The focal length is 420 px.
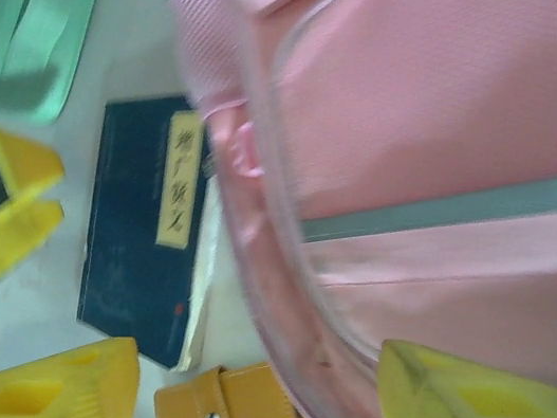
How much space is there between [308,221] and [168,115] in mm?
168

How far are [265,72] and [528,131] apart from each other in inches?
4.50

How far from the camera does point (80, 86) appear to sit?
1.213 ft

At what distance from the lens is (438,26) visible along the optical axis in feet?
0.460

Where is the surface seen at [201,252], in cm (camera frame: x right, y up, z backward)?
(-5.1, -2.9, -27.2)

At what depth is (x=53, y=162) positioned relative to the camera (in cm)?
19.8

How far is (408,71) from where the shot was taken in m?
0.147

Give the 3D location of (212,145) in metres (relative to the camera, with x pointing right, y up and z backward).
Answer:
(-0.039, 0.038, -0.247)

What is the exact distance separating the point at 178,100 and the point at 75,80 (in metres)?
0.152

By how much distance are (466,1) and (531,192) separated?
0.209ft

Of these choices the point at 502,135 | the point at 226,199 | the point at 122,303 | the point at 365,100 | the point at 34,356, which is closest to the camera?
the point at 502,135

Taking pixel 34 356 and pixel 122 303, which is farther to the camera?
pixel 34 356

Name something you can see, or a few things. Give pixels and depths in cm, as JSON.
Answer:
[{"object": "book", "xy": [143, 231], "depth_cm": 29.9}]

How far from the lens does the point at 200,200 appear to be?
10.65 inches

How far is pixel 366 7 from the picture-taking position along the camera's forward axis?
0.156 m

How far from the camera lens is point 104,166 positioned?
1.091 ft

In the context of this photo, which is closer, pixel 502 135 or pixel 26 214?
pixel 502 135

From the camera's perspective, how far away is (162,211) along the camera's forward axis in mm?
290
